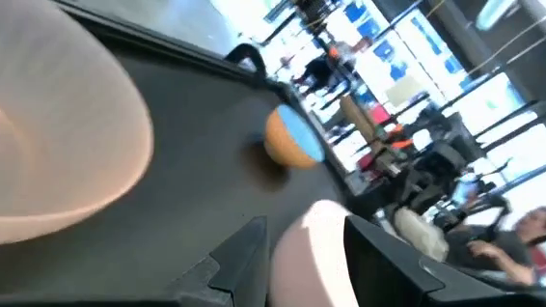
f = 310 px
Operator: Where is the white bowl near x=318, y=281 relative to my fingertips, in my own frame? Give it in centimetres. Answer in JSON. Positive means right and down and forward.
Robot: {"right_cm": 1.9, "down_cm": 9.0, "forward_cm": 8.7}
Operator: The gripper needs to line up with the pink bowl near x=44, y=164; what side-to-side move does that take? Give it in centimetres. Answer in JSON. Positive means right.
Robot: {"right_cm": -16.8}
